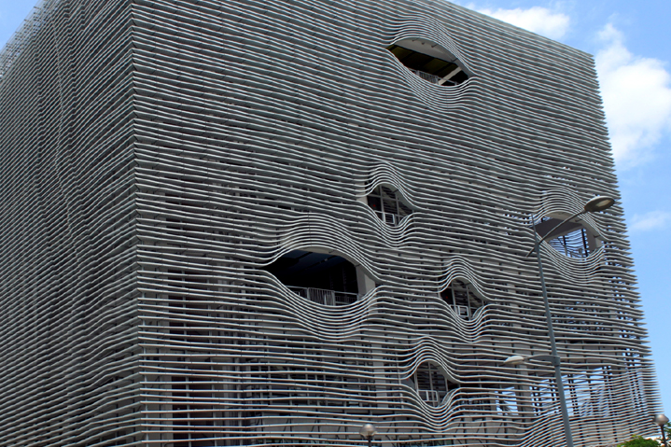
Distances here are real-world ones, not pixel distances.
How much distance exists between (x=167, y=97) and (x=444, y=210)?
12.1 meters

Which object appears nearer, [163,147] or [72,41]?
[163,147]

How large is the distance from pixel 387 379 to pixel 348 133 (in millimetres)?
8983

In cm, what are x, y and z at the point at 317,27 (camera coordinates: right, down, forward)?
(-70, -751, 3031)

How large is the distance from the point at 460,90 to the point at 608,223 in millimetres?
9477

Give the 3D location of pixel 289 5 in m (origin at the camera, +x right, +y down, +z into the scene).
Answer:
(-1.74, -8.23, 29.77)

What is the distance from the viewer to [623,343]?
34931 mm

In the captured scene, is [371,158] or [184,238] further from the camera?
[371,158]

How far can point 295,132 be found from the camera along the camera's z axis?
90.7 feet

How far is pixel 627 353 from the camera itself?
35.2m

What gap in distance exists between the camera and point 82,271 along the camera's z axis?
83.3ft

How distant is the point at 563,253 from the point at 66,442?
2239 cm

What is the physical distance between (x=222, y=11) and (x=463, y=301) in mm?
14574

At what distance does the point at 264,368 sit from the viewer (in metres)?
24.4

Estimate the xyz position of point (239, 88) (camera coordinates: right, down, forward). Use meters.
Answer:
(-3.29, -4.62, 26.80)

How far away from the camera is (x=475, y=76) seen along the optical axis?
35.8 metres

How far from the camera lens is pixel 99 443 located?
22317mm

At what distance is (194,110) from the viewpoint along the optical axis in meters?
25.5

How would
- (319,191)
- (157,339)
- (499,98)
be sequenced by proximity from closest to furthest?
(157,339) → (319,191) → (499,98)

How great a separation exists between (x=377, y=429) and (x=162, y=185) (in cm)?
1050

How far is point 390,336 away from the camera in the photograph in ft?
90.1

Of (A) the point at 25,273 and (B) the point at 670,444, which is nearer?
(B) the point at 670,444

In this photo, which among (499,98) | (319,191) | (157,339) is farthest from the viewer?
(499,98)
